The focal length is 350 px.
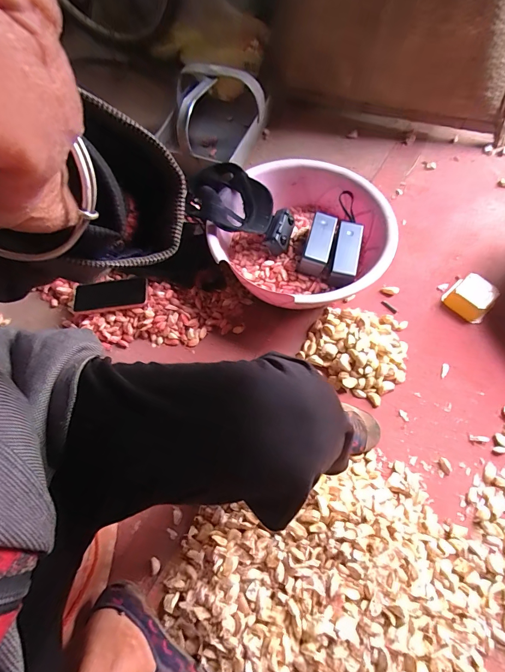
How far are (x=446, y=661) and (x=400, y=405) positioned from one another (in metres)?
0.371

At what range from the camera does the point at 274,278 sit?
737mm

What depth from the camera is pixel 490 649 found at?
505 mm

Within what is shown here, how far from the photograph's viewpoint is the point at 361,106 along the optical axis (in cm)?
105.8

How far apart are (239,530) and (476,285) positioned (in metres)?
0.673

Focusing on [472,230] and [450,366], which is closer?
[450,366]

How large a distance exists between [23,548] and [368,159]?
3.646 feet

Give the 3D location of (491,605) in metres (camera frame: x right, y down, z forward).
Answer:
(0.356, 0.403, 0.526)

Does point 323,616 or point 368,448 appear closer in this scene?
point 323,616

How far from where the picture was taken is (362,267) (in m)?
0.770

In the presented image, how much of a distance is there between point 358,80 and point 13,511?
124.8 cm

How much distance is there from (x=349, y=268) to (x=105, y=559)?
669mm

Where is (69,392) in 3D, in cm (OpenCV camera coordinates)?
(-16.0, 4.9, 30.8)

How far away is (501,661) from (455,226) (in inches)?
33.20

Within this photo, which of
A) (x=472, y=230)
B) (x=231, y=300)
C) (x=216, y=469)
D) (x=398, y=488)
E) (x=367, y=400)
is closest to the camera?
(x=216, y=469)

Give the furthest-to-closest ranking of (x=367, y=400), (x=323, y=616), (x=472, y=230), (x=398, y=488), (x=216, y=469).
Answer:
(x=472, y=230), (x=367, y=400), (x=398, y=488), (x=323, y=616), (x=216, y=469)

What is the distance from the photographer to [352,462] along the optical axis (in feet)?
2.039

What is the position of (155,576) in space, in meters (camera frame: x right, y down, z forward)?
(-0.155, 0.384, 0.561)

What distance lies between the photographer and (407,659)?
481mm

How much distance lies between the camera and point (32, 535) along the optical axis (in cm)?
21.7

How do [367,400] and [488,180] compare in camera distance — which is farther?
[488,180]

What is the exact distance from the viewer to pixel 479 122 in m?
1.011

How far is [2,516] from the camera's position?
0.197m
